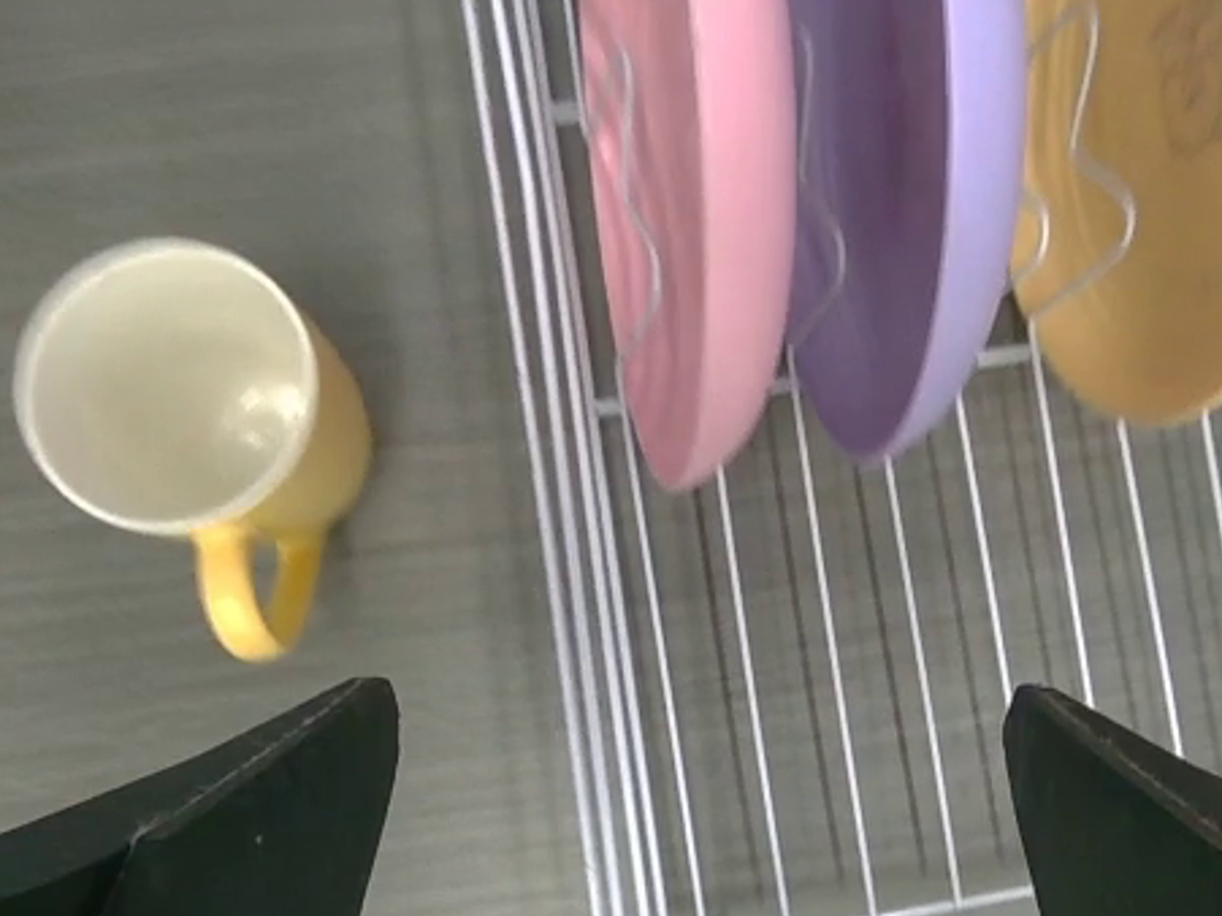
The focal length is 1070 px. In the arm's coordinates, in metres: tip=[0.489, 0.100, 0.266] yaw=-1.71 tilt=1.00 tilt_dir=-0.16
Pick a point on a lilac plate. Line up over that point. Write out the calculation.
Lilac plate: pixel (911, 42)
Going straight down, the gripper lands at: (677, 700)
Gap right in the image ≈ 0.049 m
Gap up in the image ≈ 0.148 m
Image right, in the arm's axes = (cos(yaw), sin(yaw)) = (cos(-1.71), sin(-1.71)) = (-0.139, -0.990)
Image up, in the arm's axes = (-sin(yaw), cos(yaw)) = (0.990, -0.139)
Move = gap right × image right + gap up × image up = 0.049 × (-0.139, -0.990) + 0.148 × (0.990, -0.139) = (0.140, -0.069) m
Target = tip + move = (0.489, 0.100) + (0.140, -0.069) = (0.629, 0.031) m
Distance to move = √(0.140² + (-0.069)²) = 0.156 m
Lined up already (within 0.02 m)? 0.156 ≥ 0.02, so no
